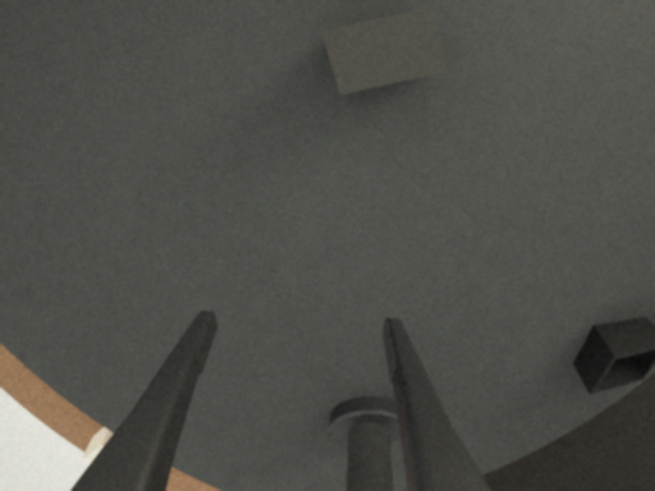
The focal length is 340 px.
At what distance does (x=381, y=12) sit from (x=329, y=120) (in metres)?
0.08

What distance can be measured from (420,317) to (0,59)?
1.515ft

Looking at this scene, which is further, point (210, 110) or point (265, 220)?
point (265, 220)

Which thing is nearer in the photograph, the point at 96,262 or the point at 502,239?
the point at 502,239

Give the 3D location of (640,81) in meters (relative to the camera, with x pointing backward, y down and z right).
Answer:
(-0.166, -0.130, 0.248)

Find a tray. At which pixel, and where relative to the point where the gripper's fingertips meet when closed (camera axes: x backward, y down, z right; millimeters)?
(613, 347), offset (-115, 72, 303)

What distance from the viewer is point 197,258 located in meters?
0.27

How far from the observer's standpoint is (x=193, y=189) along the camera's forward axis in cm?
23.7

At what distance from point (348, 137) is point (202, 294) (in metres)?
0.18

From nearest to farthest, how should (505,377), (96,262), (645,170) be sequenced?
(645,170) → (96,262) → (505,377)

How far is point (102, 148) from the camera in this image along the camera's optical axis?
22.2cm

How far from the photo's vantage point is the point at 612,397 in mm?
356

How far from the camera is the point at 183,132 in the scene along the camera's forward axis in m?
0.21

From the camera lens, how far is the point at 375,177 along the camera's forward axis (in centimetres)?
22.6

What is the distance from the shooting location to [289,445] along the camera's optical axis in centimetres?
40.9

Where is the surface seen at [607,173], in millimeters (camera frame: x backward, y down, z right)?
(-207, -59, 226)

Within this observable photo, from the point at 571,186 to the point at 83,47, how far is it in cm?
39.0

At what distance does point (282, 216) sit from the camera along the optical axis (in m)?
0.24
